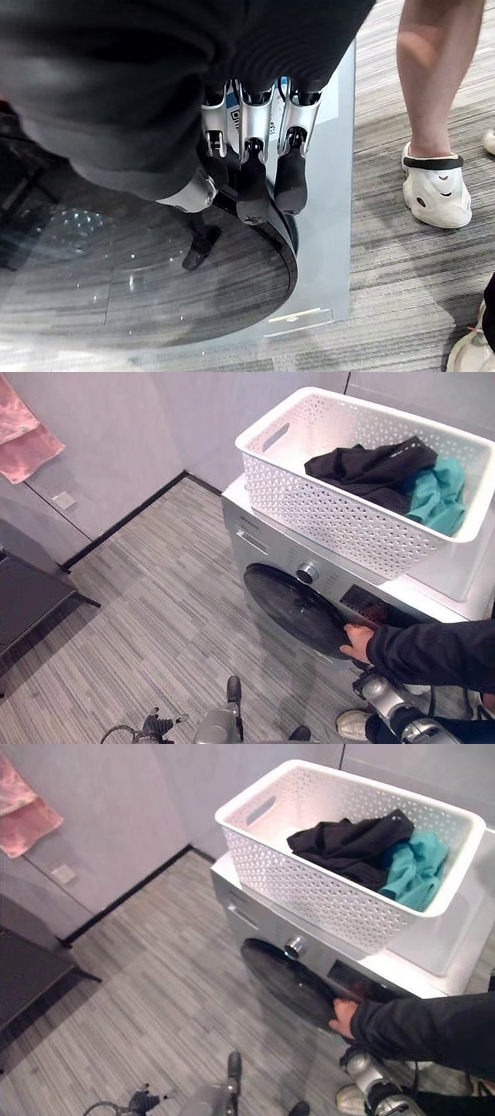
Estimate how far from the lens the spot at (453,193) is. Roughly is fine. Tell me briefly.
The spot at (453,193) sits 22 inches from the camera.

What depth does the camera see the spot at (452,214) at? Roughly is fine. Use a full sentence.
The spot at (452,214) lies at roughly 22 inches from the camera.

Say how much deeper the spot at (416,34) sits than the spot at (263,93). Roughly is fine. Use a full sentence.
Depth-wise, the spot at (416,34) exceeds the spot at (263,93) by 13 inches.

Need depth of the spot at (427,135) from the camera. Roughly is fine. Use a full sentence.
Measured from the camera, the spot at (427,135) is 21 inches away.

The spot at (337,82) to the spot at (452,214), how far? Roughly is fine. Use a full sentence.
Taking depth into account, the spot at (337,82) and the spot at (452,214) are 24 inches apart.

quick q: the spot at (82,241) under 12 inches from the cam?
Yes.

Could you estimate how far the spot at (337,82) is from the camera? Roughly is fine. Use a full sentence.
Relative to the camera, the spot at (337,82) sits at a depth of 6 inches.

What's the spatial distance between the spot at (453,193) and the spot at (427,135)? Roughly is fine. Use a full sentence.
The vector from the spot at (453,193) to the spot at (427,135) has a length of 6 inches.

